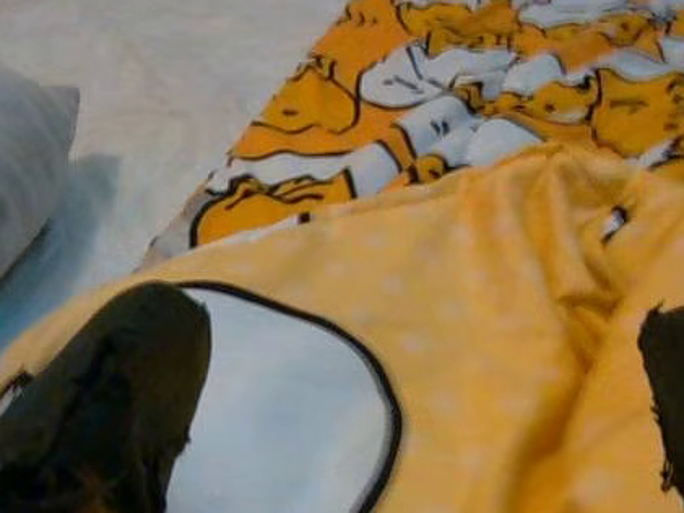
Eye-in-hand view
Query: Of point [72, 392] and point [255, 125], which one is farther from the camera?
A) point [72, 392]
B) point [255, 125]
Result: B) point [255, 125]
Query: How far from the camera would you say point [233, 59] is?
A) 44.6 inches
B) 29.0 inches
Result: B) 29.0 inches
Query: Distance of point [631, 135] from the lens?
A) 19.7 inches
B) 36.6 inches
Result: A) 19.7 inches
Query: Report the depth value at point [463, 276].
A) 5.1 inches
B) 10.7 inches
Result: B) 10.7 inches
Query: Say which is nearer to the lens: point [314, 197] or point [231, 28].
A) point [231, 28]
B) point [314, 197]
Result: B) point [314, 197]
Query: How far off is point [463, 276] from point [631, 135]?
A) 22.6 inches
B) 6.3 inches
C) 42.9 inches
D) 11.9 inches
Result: D) 11.9 inches
